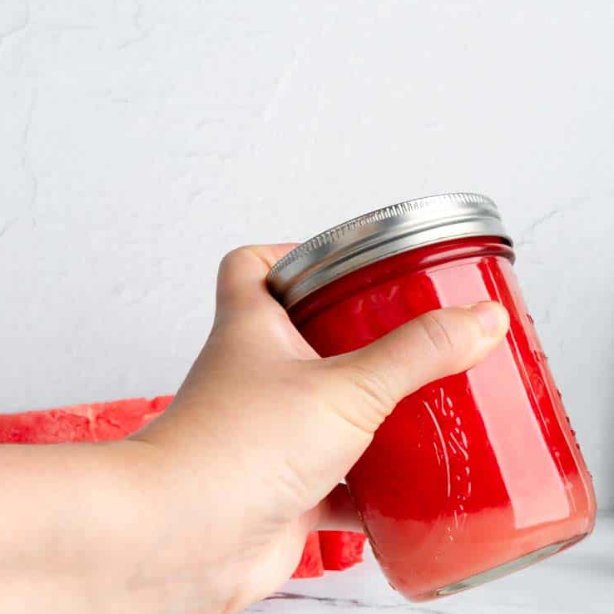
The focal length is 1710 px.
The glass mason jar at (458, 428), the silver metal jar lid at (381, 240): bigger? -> The glass mason jar.
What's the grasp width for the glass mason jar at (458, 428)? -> 0.077m.
